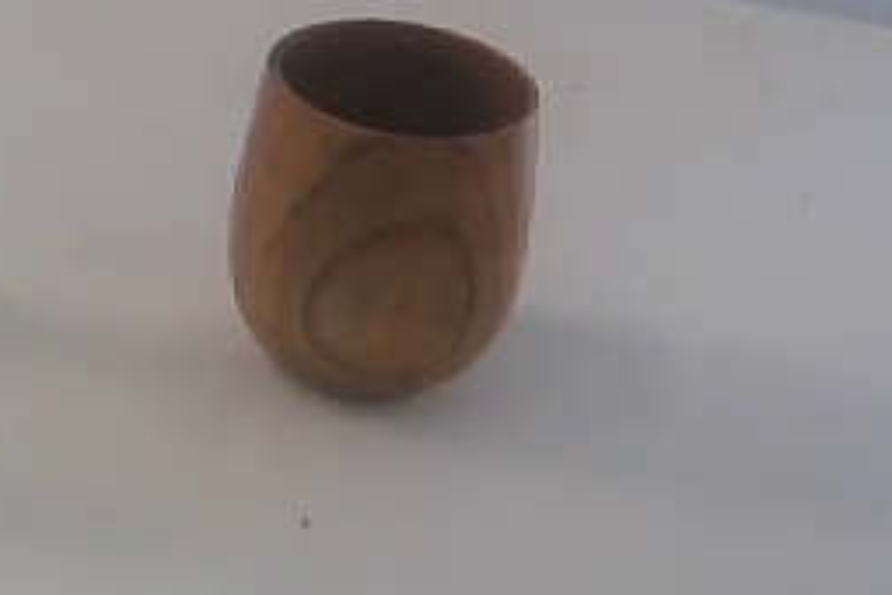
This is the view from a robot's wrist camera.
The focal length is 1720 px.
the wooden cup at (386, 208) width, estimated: 7.1 cm
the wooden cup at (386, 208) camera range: 38.8 cm
